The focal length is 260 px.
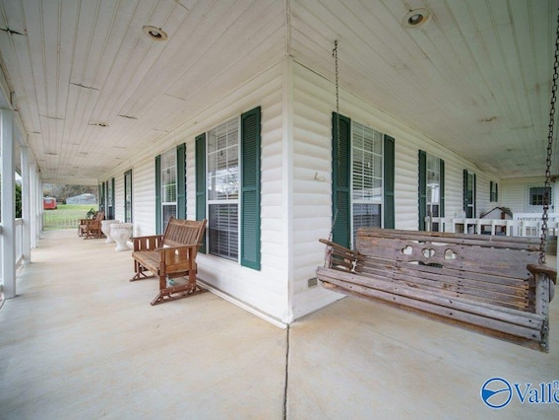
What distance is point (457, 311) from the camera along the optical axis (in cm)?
149

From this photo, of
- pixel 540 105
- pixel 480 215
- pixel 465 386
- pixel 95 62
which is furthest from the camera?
pixel 480 215

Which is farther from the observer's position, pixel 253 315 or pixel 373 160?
pixel 373 160

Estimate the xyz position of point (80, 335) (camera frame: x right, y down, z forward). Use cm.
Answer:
(-200, 126, 263)

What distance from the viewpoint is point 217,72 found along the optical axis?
309 cm

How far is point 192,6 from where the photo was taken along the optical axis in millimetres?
2044

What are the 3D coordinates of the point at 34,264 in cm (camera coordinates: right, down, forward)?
(-543, 122, 584)

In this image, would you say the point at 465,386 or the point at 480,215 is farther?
the point at 480,215

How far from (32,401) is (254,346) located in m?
1.55

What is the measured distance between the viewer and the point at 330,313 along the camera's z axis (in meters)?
3.11

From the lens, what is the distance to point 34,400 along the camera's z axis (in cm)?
175

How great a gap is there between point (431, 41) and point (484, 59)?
2.71 ft

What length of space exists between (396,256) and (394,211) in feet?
8.40

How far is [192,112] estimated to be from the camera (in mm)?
4434

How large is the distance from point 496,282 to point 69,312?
4475 mm

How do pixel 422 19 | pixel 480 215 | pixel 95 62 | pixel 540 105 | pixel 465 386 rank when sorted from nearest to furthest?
pixel 465 386, pixel 422 19, pixel 95 62, pixel 540 105, pixel 480 215

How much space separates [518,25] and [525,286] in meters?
2.28

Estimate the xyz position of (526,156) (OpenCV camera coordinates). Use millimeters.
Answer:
(7905, -1712, 7999)

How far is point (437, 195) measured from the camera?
6.42 metres

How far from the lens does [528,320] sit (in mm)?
1267

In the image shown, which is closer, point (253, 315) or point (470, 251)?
point (470, 251)

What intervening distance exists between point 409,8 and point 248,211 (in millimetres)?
2568

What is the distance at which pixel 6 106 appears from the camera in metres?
3.67
